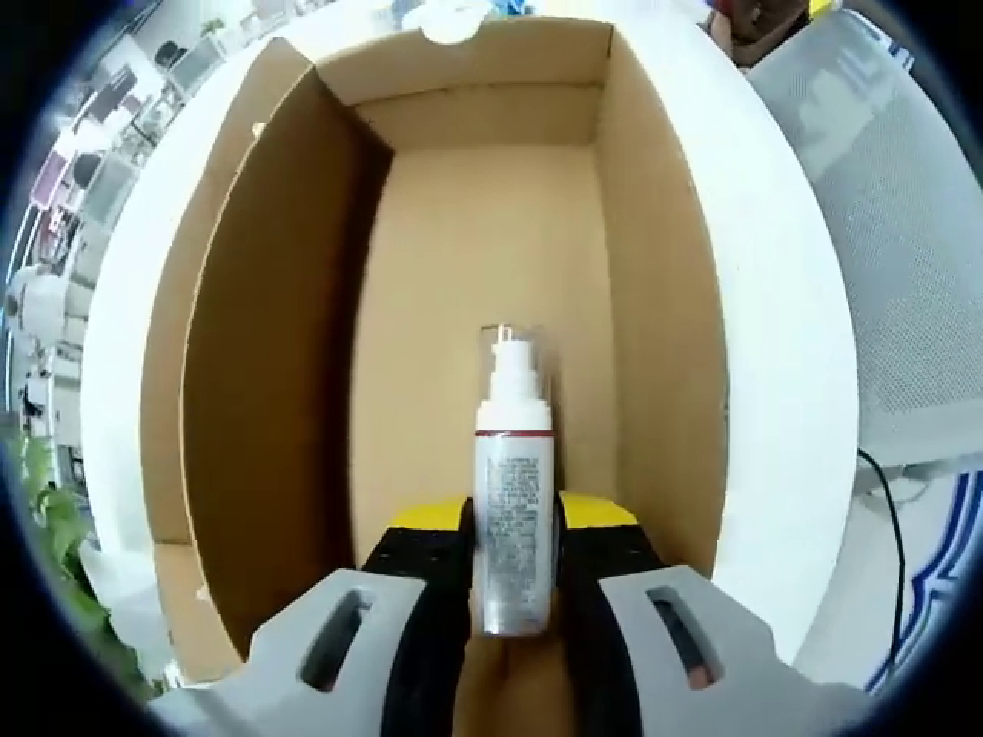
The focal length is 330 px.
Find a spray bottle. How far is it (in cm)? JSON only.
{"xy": [513, 507], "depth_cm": 9.9}
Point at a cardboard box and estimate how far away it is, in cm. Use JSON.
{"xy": [507, 185], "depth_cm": 16.6}
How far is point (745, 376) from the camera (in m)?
0.145
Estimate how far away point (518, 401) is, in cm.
11.2
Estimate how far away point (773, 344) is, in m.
0.147
